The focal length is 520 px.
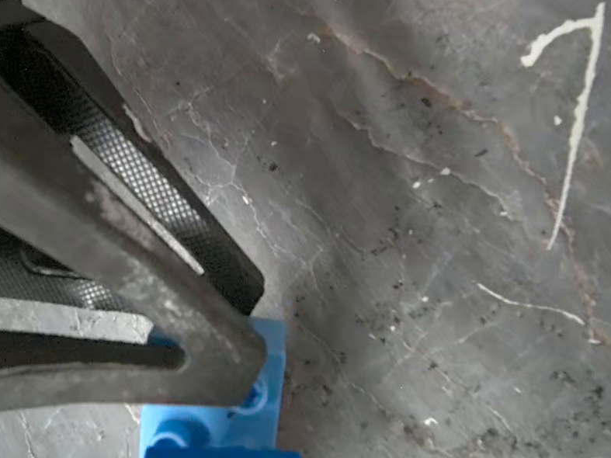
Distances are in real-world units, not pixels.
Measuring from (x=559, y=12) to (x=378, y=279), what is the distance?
0.096 meters

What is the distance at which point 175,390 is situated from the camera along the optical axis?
4.02 inches

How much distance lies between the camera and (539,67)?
0.581 ft

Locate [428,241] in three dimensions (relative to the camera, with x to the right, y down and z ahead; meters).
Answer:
(0.040, 0.004, 0.186)

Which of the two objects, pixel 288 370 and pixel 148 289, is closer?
pixel 148 289

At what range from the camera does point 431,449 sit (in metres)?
0.192

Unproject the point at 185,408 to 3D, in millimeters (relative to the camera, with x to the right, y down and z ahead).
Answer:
(-28, 38, 115)

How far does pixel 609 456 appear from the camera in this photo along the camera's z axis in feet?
0.600

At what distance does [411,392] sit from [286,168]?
0.285 ft

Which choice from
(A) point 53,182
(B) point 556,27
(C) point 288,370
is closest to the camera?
(A) point 53,182

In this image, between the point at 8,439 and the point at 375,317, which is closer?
the point at 375,317

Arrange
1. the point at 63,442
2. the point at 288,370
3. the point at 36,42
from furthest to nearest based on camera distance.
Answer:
1. the point at 63,442
2. the point at 288,370
3. the point at 36,42

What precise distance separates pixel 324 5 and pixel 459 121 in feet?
0.193

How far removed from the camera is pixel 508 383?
18.6 cm

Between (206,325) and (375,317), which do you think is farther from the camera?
(375,317)

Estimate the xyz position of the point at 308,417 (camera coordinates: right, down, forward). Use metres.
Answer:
(-0.001, 0.067, 0.198)

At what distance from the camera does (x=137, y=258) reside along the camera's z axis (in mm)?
89

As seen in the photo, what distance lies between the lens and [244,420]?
4.64 inches

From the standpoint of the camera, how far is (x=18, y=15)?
0.105 meters

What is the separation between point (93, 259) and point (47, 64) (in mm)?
47

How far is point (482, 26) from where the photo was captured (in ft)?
0.586

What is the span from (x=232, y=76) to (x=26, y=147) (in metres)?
0.122

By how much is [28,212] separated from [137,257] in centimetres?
1.9
